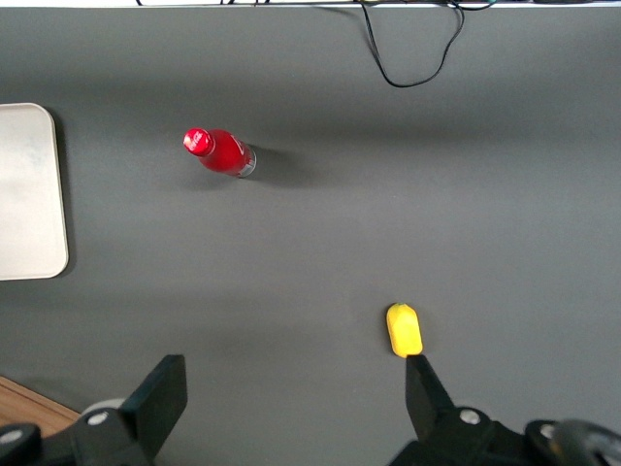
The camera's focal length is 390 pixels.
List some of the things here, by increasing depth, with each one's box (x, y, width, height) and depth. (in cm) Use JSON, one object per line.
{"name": "red bottle", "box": [183, 128, 73, 50], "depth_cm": 44.0}
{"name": "yellow object", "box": [386, 303, 37, 55], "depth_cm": 57.9}

